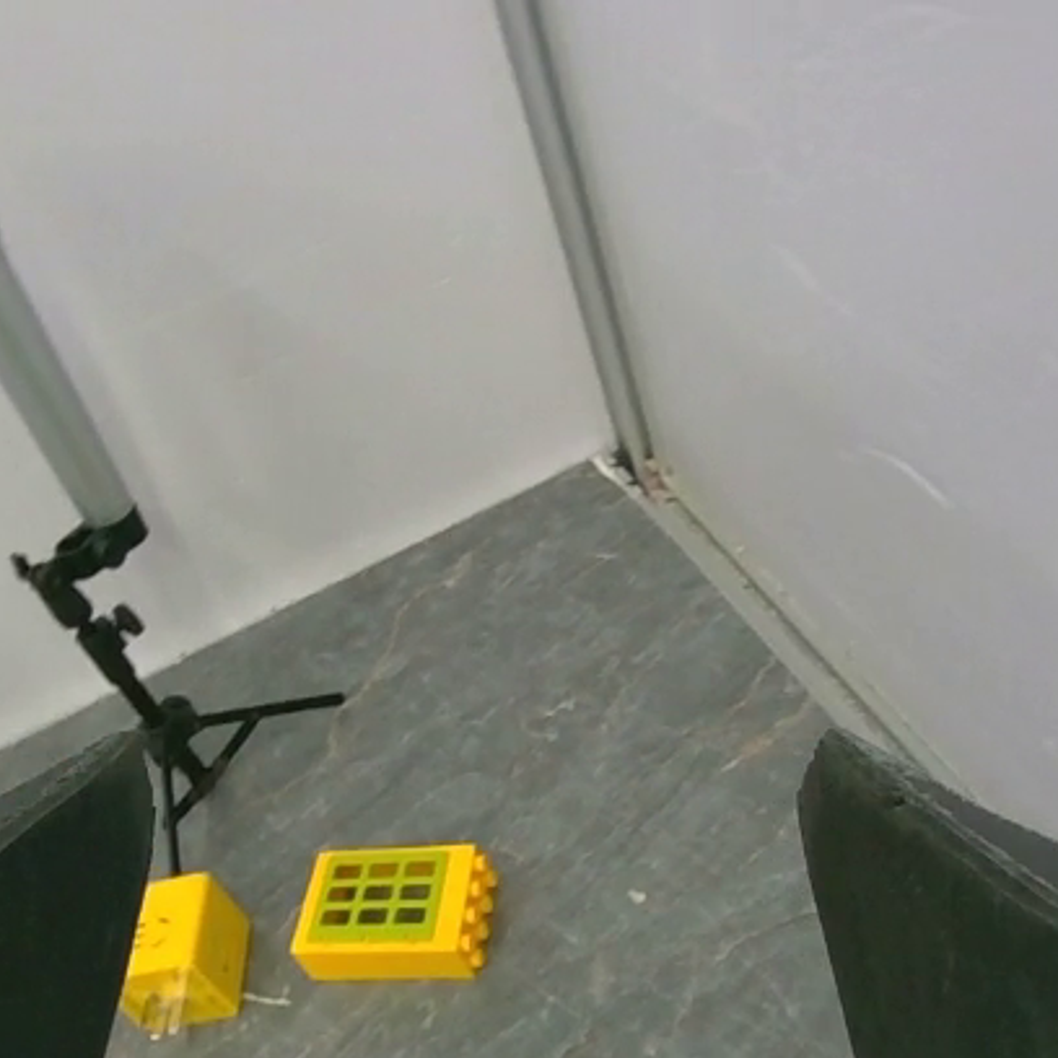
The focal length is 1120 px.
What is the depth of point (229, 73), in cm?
67.3
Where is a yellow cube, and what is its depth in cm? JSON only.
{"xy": [190, 934], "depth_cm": 59.7}
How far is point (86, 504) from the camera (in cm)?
62.5
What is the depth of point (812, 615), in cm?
69.9
